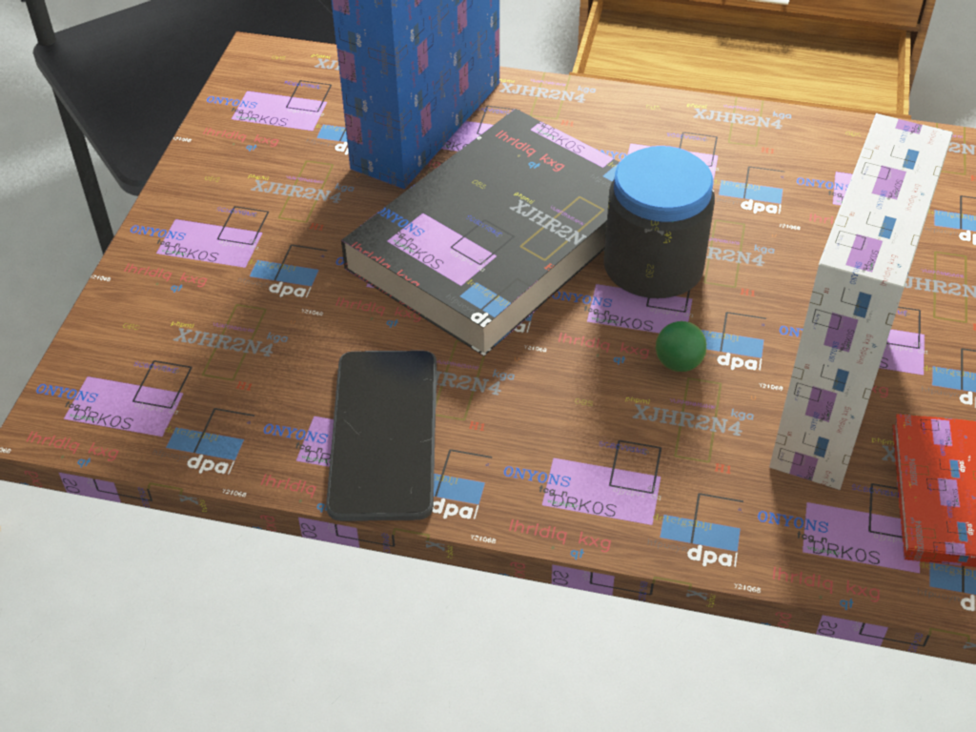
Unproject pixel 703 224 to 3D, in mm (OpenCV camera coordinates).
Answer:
(170, -112, 1064)

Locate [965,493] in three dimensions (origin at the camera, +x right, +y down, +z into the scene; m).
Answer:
(0.342, 0.091, 0.966)

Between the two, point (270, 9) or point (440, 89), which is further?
point (270, 9)

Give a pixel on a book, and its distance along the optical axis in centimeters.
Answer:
(489,231), 112.1 centimeters

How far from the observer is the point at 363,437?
1.011 m

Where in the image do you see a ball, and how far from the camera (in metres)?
(681,346), 1.033 metres

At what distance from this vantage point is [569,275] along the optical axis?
44.45 inches

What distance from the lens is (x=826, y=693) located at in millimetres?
1852

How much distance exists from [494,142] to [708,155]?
20.0 centimetres

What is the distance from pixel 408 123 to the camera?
1.166m

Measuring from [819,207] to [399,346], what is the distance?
39.7 cm

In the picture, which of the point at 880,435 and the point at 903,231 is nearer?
the point at 903,231

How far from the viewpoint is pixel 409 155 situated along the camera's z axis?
1191mm

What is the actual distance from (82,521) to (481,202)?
1.156m

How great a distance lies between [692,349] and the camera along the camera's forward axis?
1.034 metres

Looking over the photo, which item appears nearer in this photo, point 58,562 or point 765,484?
point 765,484

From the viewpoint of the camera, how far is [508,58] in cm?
281.9

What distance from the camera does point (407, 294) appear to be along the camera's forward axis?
110.1cm

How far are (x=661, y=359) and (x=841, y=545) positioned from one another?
0.649 ft
